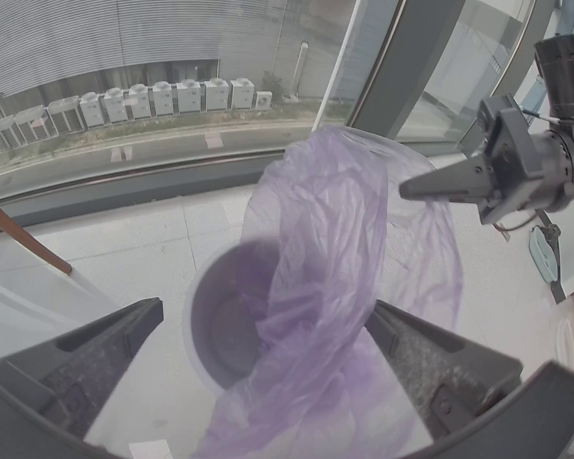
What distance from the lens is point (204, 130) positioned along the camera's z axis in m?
0.506

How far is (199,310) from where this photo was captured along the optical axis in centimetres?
25.3

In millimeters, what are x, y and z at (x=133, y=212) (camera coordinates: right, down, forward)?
(-422, -36, 494)

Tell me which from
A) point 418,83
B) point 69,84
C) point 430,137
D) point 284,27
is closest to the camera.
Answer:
point 69,84

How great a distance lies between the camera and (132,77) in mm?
302

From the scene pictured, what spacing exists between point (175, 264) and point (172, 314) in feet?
0.394

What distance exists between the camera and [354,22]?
40.4 centimetres

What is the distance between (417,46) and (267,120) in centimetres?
50.3

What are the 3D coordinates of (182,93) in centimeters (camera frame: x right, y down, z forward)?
(-23.8, -31.6, 39.3)

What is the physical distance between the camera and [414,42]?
1.382ft

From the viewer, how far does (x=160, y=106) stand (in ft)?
1.277

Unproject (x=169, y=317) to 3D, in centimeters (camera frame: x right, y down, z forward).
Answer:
(-24.6, 20.0, 40.4)

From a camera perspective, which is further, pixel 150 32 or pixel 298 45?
pixel 298 45

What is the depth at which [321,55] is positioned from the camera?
460 millimetres

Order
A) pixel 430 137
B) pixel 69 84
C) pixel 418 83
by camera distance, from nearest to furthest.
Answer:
1. pixel 69 84
2. pixel 418 83
3. pixel 430 137

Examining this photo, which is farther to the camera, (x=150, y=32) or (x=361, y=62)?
(x=361, y=62)

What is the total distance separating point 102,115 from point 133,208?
0.876 ft

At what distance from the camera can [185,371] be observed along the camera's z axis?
361 millimetres

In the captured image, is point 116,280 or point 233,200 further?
point 233,200

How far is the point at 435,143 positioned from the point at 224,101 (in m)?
1.455

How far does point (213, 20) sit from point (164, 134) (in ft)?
1.002

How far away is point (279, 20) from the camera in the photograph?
0.340m

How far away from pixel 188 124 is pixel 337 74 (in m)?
0.464
